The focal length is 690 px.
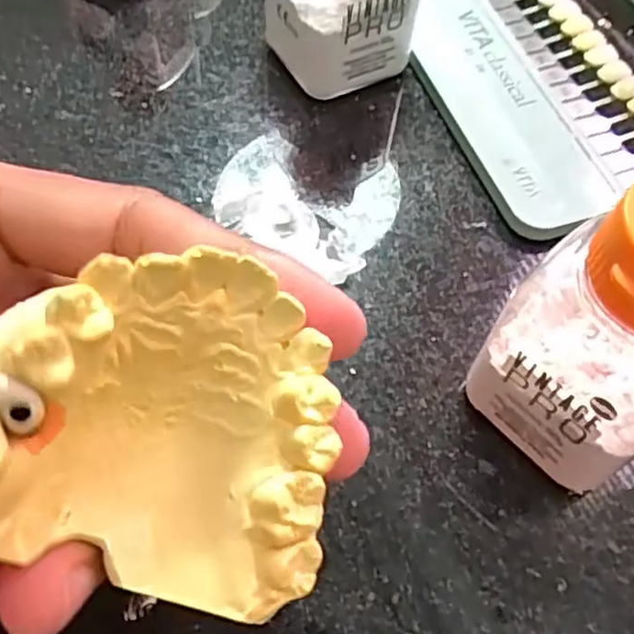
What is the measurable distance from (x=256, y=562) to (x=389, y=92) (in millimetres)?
183

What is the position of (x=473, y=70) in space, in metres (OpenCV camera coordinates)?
(0.053, -0.084, 0.235)

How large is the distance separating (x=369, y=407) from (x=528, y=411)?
0.132ft

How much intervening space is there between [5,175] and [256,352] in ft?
0.187

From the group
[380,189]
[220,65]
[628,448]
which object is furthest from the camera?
[220,65]

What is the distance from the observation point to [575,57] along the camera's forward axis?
0.795 ft

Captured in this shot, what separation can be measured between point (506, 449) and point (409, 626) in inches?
1.94

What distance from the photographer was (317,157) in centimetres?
22.1

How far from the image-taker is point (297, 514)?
0.102 m

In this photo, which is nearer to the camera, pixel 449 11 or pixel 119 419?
pixel 119 419

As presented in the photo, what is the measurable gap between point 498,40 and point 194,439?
19.7 cm

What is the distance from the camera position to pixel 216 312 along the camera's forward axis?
0.104 metres

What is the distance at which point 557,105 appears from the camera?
0.761 ft

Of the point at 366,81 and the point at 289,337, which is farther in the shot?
the point at 366,81

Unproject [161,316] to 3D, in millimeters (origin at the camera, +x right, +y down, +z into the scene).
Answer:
(-23, 0, 101)

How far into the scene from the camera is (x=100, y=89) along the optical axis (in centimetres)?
22.8

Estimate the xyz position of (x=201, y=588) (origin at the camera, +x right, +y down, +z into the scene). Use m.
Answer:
(-0.017, 0.041, 0.103)

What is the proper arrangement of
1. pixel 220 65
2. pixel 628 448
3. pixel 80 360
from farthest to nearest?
pixel 220 65 → pixel 628 448 → pixel 80 360

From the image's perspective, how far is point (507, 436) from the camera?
6.64 inches

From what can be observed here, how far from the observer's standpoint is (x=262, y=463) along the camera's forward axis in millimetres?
105

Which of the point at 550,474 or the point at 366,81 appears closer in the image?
the point at 550,474

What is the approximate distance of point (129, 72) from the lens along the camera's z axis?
234mm

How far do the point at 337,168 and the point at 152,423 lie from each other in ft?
0.428
